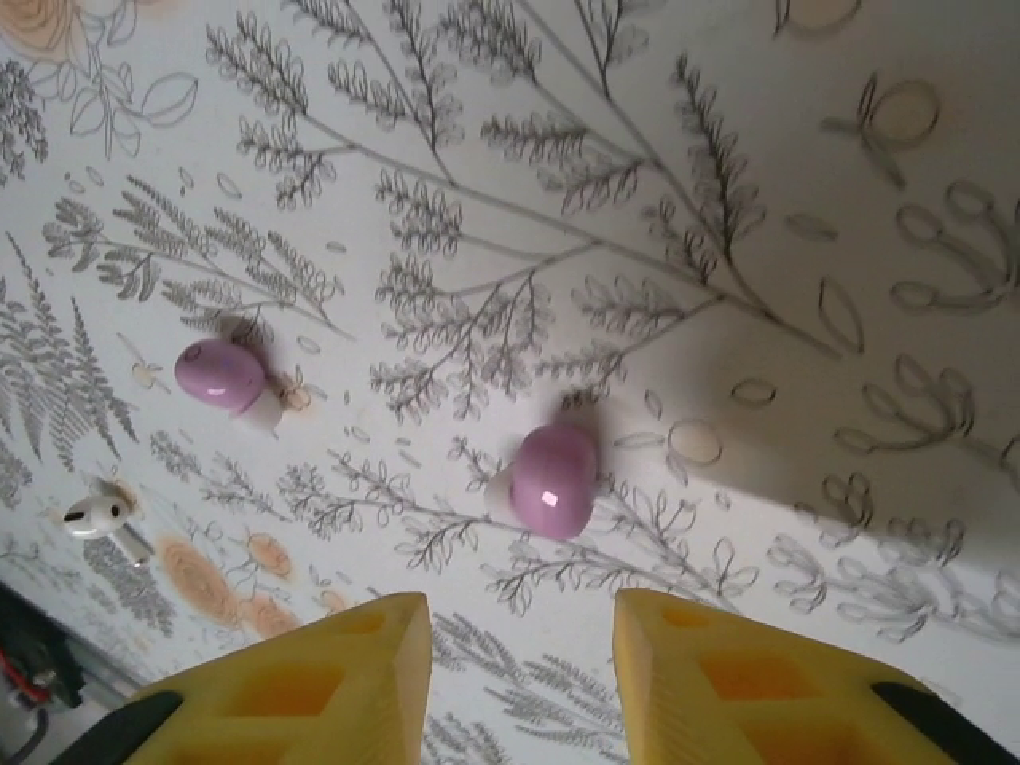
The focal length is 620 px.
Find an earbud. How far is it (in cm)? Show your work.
Position in the image: (99, 515)
Edges: (72, 505), (143, 539)
Span in pixels = sqrt((143 - 72)^2 + (539 - 505)^2) = 79 px
Physical span ≈ 2.8 cm
Depth = focal length * physical span / span in pixels = 620 * 2.8 / 79 = 22.0 cm
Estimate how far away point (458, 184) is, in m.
0.104
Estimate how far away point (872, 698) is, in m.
0.060
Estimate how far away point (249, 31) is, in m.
0.111
